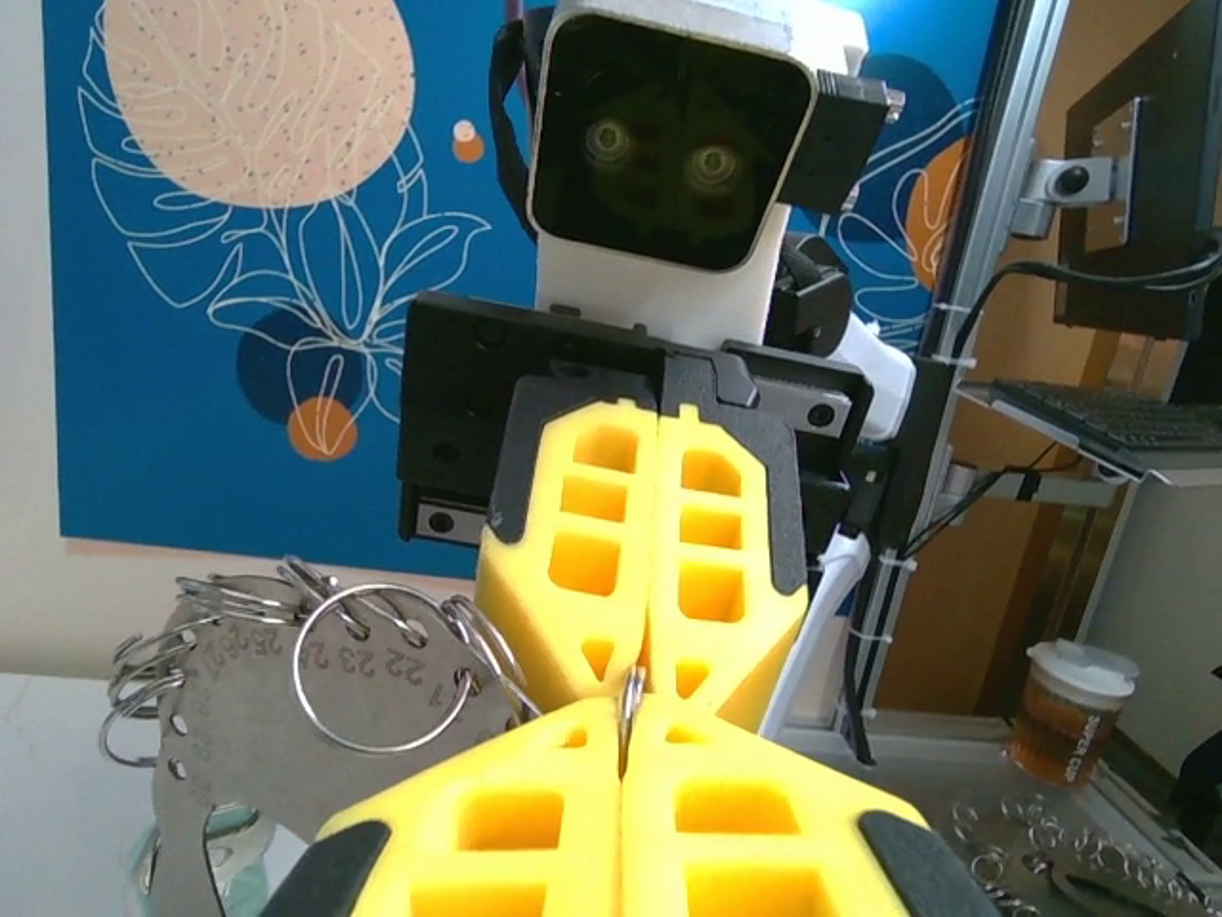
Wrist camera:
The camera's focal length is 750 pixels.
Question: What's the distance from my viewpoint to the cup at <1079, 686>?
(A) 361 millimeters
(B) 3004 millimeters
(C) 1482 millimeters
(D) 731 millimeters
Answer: D

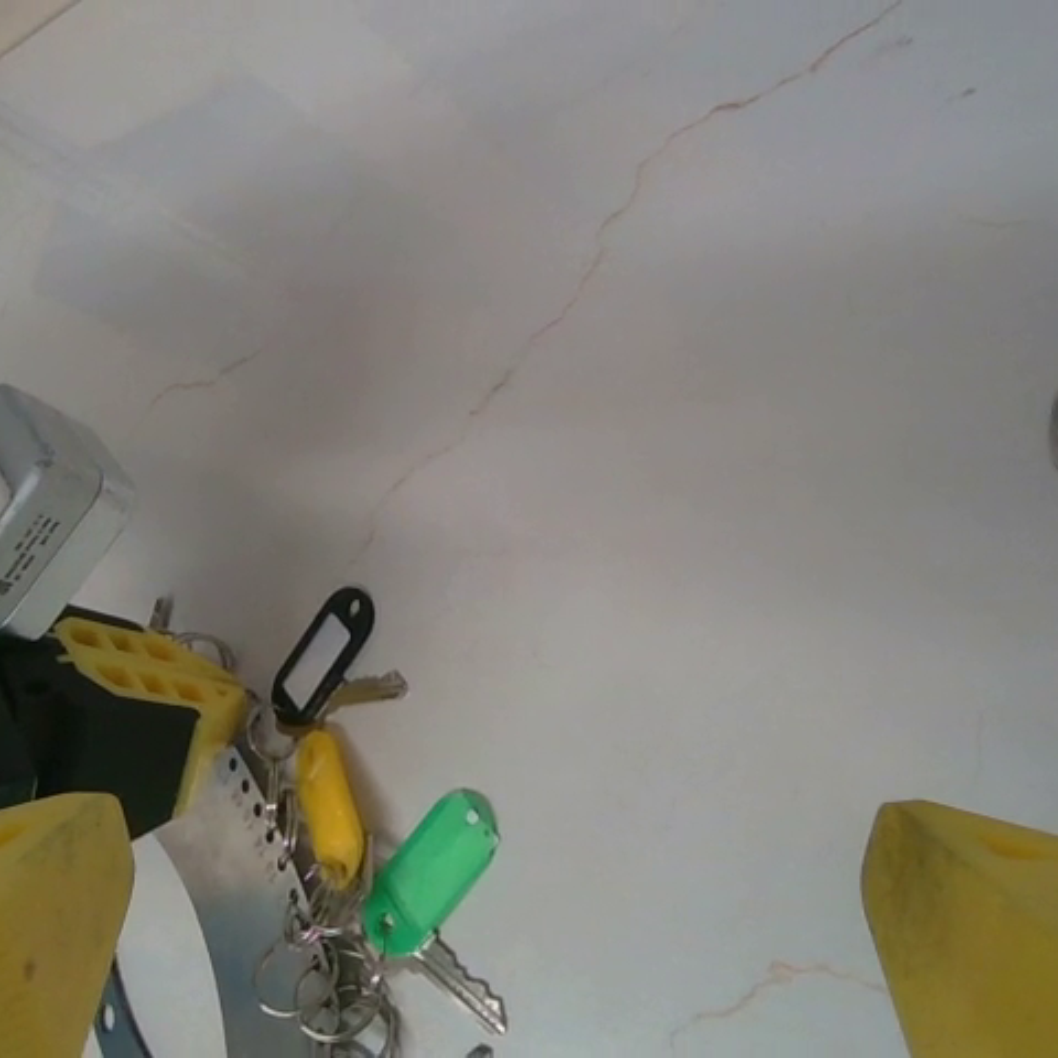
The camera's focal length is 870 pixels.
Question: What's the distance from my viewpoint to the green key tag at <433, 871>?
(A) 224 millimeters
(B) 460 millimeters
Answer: A

